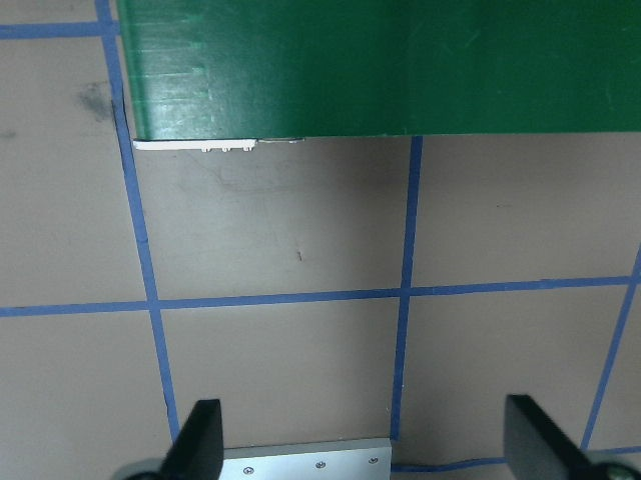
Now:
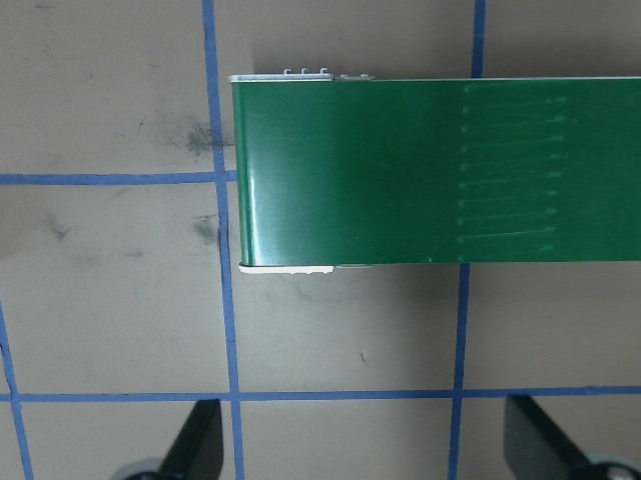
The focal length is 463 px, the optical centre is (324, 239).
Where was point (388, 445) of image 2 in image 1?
[329, 349]
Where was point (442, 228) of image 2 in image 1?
[389, 89]
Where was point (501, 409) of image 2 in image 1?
[450, 307]
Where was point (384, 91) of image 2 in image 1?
out of view
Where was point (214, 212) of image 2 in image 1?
[104, 78]
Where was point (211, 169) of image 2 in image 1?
[94, 18]
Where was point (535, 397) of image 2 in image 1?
[486, 293]
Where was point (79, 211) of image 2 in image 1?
out of view
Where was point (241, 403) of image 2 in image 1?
[162, 312]
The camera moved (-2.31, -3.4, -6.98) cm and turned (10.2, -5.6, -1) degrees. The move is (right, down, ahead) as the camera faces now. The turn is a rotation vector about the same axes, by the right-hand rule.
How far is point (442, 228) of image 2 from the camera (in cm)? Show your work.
Match in image 1: (389, 89)
Lens distortion: small
With the camera's turn undone = (389, 89) rotated by (-10.2, 5.6, 1) degrees = (434, 176)
Parallax in y = 176 - 228 = -52 px
Pixels from centre = 176 - 239 = -63 px
Depth = (focal length * move down - pixels from centre * move ahead) / parallax = (463 * (-3.4) - (-63) * (-6.98)) / (-52) = (-1574.2 - 439.74) / (-52) = -2013.94 / (-52) = 38.7 cm
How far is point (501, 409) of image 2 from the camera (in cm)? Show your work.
Match in image 1: (450, 307)
Lens distortion: small
With the camera's turn undone = (450, 307) rotated by (-10.2, 5.6, 1) degrees = (505, 401)
Parallax in y = 401 - 409 = -8 px, too small to triangulate
Depth by eye: about 50.2 cm
